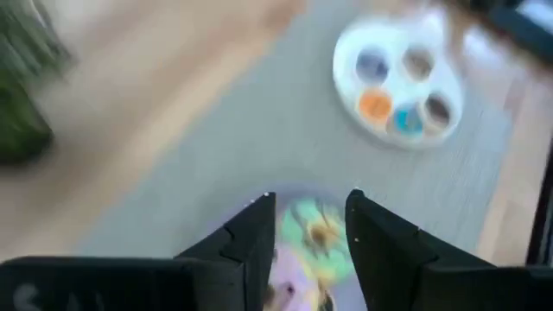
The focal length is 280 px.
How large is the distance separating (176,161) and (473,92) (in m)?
0.433

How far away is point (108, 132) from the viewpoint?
0.889 ft

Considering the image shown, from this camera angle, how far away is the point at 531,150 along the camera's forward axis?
41.5cm

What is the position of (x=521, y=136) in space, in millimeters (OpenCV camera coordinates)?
(365, -32, 418)

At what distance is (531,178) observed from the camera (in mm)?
399

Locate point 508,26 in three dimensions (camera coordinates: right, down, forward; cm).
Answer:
(39.1, -22.5, 47.3)

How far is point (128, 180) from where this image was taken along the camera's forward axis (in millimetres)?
263

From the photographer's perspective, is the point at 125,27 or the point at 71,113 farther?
the point at 125,27

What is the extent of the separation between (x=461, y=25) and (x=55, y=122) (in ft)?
1.909

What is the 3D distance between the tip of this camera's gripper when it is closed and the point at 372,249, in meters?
0.037

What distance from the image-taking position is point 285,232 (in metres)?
0.262

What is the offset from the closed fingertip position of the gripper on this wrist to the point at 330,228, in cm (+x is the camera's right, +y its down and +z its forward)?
(3.9, 4.8, 15.6)

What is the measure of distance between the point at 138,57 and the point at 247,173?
17.3 cm

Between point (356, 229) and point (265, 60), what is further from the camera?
point (265, 60)

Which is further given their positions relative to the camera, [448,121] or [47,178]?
[448,121]

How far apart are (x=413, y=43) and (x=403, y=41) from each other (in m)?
0.016

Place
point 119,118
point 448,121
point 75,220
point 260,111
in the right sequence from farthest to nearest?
point 448,121, point 260,111, point 119,118, point 75,220

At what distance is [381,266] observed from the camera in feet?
0.236

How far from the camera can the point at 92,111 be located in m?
0.273

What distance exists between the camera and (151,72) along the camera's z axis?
0.300 m

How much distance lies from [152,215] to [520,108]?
545 millimetres

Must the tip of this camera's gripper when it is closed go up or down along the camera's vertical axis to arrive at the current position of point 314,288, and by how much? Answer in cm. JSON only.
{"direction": "down", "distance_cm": 9.5}

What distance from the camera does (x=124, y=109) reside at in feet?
0.924

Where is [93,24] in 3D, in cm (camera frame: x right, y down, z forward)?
(-20.0, -14.5, 30.0)

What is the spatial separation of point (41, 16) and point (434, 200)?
0.482m

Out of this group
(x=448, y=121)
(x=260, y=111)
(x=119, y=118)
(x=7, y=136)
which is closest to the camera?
(x=7, y=136)

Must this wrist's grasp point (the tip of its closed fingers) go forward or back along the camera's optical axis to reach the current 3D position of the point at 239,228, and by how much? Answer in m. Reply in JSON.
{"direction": "back", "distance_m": 0.036}
